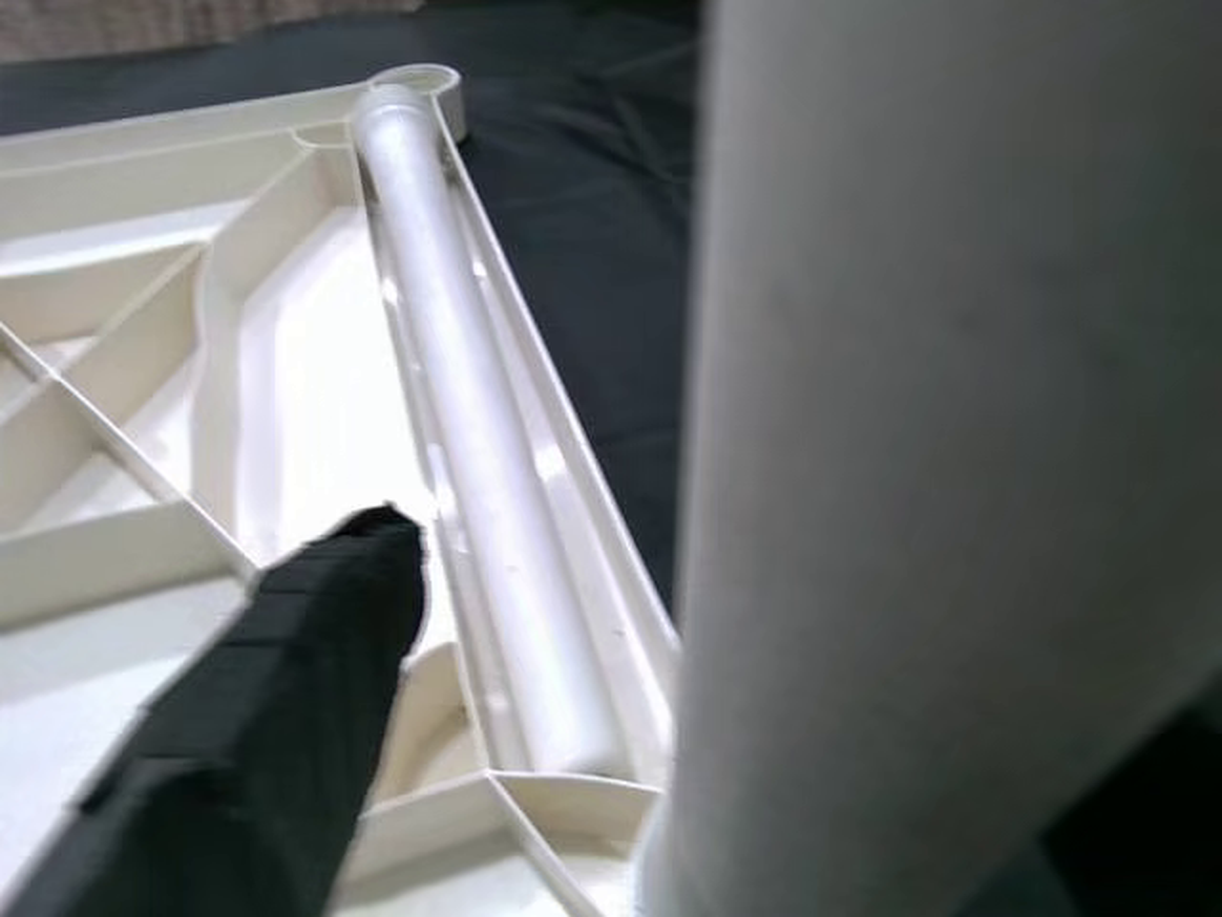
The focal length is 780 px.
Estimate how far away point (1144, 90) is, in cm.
3.6
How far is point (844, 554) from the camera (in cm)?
4.8
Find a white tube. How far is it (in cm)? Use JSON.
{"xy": [562, 702], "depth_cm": 18.8}
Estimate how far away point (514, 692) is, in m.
0.190
